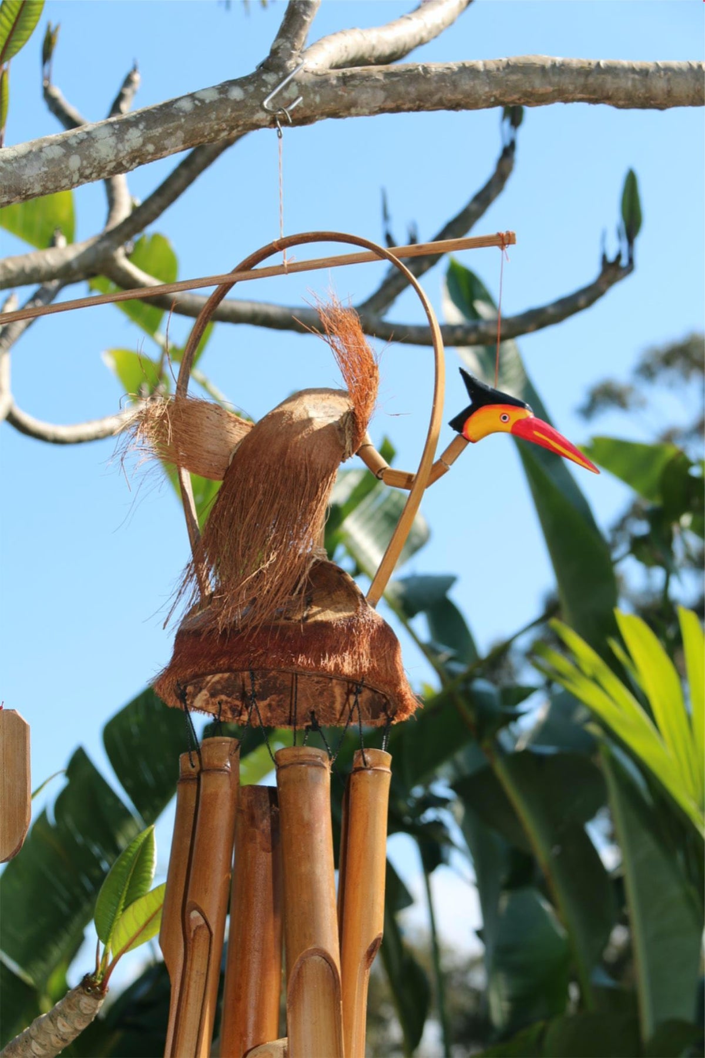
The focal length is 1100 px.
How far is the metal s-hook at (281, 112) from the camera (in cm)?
171.5
